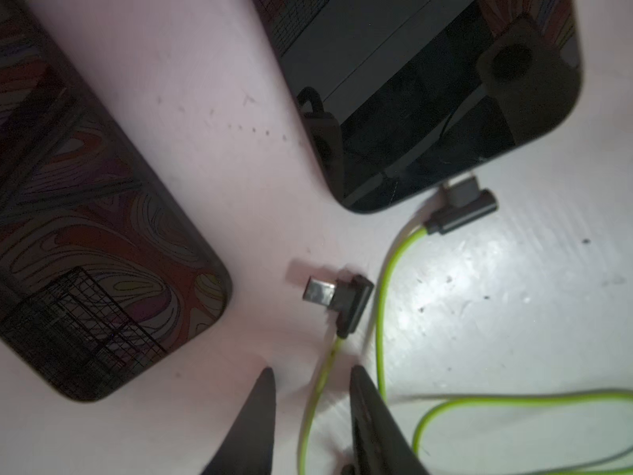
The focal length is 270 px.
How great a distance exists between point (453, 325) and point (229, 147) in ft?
0.309

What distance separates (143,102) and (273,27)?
0.042 metres

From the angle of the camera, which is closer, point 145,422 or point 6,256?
point 6,256

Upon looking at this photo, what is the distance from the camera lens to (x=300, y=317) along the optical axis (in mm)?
93

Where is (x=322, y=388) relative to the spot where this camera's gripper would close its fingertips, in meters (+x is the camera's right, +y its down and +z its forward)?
(0.004, 0.004, 0.004)

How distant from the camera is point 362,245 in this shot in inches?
3.46

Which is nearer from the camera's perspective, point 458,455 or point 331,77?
point 331,77

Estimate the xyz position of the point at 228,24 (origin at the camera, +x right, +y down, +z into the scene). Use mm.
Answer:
(-24, -55, 72)

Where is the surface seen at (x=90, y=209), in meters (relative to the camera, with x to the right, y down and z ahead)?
(-0.067, -0.008, 0.076)

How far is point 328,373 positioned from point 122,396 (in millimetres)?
77

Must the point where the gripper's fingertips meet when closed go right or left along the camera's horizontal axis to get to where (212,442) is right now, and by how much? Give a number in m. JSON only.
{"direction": "left", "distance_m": 0.039}

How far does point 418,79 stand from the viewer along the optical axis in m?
0.072

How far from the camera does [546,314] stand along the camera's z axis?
0.314 feet

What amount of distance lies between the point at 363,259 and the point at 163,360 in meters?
0.079

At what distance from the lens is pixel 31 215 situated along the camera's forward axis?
0.076 meters

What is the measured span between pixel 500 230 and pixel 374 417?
6.7 cm

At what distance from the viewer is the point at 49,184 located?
74 mm

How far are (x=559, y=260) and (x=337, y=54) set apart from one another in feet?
0.312

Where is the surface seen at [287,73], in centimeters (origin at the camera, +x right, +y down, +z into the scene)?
(-0.8, -4.2, 7.1)

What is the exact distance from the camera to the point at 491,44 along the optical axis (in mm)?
70

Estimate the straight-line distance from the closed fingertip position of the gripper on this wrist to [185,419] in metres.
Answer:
0.051

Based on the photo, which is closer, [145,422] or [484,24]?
[484,24]

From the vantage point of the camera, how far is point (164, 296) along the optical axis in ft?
0.275

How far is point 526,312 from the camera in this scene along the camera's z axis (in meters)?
0.095

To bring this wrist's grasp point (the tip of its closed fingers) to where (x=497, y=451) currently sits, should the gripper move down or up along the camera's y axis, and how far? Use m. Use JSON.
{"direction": "down", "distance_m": 0.032}
